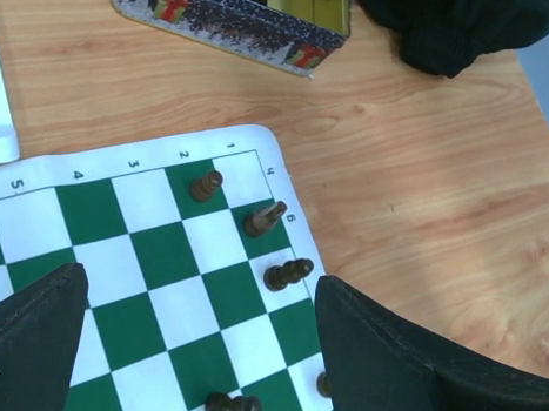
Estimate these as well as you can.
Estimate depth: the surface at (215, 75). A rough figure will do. Close to 0.38 meters.
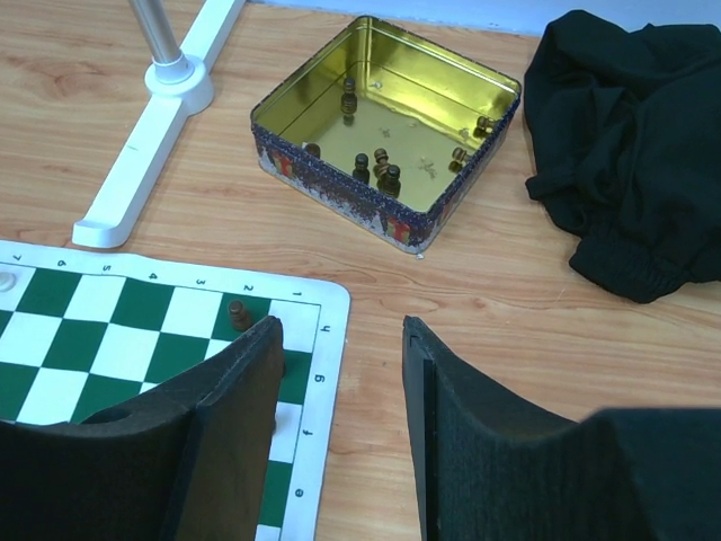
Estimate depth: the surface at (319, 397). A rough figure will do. Close to 0.33 meters.
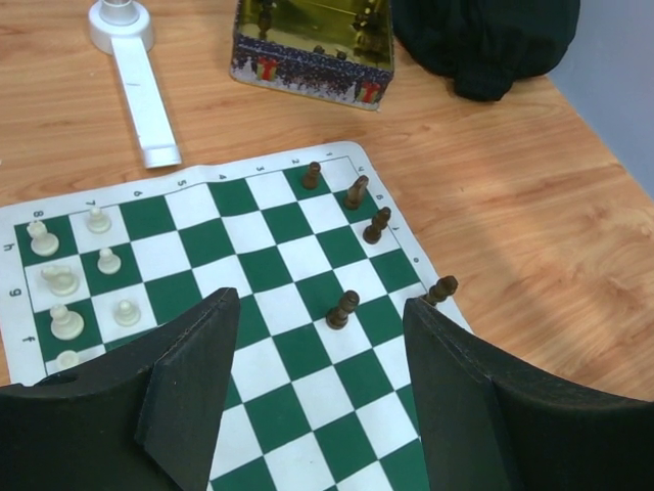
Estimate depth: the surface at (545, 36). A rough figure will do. Close to 0.51 meters.
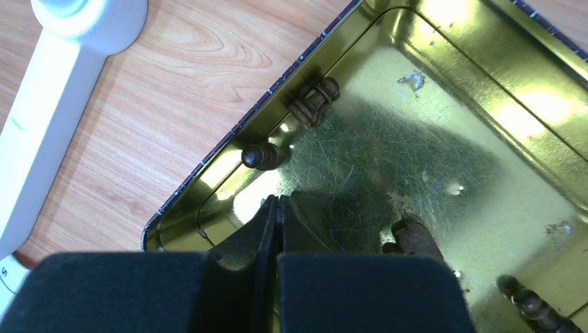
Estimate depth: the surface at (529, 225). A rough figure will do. Close to 0.14 meters.
